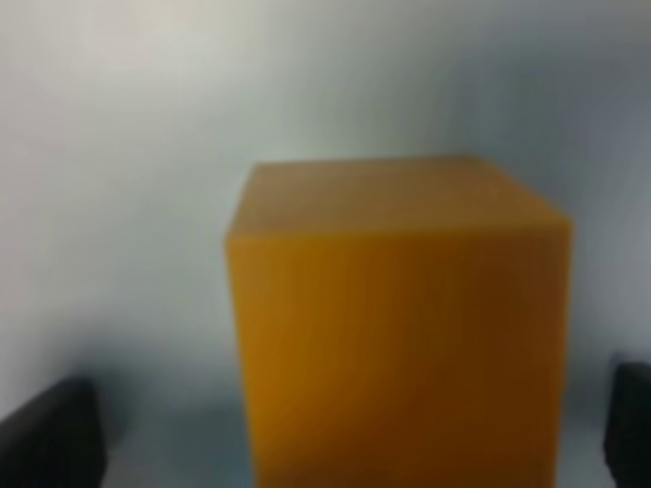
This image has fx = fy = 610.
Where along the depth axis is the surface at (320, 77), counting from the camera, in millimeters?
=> 121 mm
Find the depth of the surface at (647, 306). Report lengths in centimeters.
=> 14.3 cm
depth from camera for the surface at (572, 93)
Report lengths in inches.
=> 4.9 in
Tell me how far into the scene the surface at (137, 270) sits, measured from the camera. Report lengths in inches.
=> 5.2 in
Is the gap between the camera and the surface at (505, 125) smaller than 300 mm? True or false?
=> true
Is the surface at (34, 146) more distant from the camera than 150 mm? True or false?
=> false
